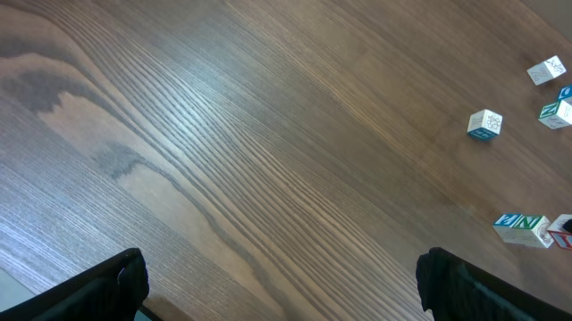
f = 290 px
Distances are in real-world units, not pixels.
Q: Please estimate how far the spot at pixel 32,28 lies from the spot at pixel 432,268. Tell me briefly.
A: Roughly 50.4 cm.
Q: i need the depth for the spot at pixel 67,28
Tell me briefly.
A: Somewhere near 37.3 cm.
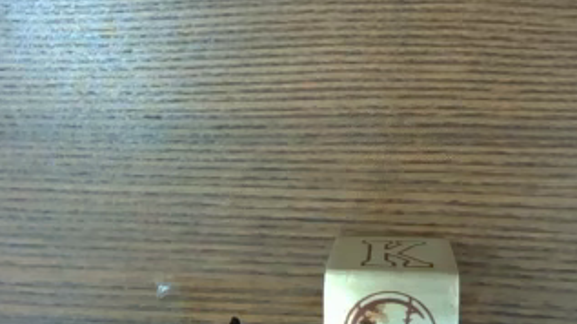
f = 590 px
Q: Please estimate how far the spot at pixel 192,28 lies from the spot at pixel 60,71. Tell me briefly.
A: Roughly 4.0 cm.
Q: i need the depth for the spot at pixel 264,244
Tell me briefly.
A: Somewhere near 16.9 cm.
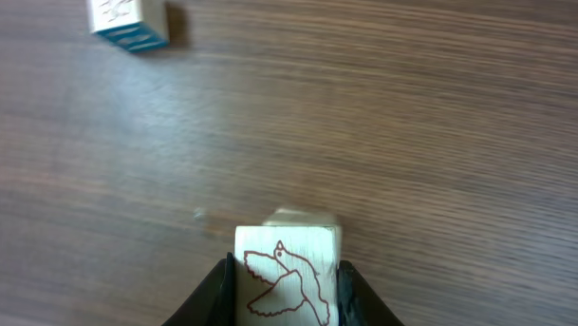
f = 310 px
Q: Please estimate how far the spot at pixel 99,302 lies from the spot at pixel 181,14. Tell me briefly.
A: Roughly 19.4 cm.
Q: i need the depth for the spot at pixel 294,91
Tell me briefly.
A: Somewhere near 18.9 cm.
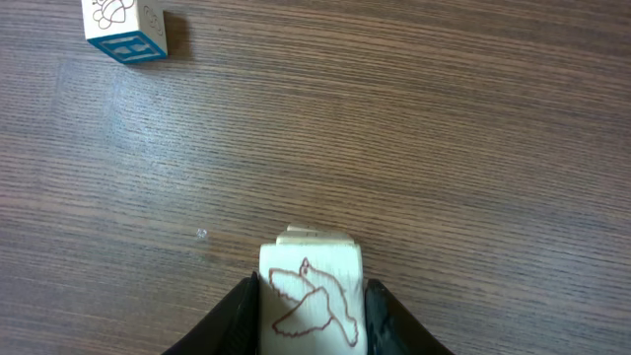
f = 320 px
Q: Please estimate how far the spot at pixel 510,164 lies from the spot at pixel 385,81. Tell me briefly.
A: Roughly 8.7 cm.
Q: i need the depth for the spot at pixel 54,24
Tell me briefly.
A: Somewhere near 19.9 cm.
